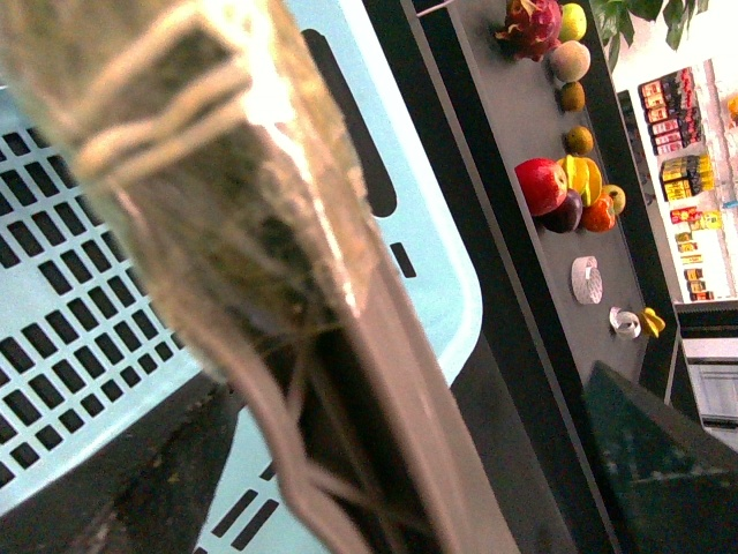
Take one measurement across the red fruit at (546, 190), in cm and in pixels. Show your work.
Actual size ≈ 9.0 cm
Opposite edges: (535, 159), (553, 208)
Size in pixels = √((553 − 535)² + (208 − 159)²) = 52 px
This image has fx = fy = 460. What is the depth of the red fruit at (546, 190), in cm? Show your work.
Depth = focal length × actual size ÷ size in pixels = 460 × 9.0 ÷ 52 = 79.6 cm
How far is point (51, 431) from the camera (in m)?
0.274
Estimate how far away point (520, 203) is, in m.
0.676
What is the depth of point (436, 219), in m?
0.277
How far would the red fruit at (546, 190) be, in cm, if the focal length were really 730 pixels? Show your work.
Depth = focal length × actual size ÷ size in pixels = 730 × 9.0 ÷ 52 = 126.3 cm
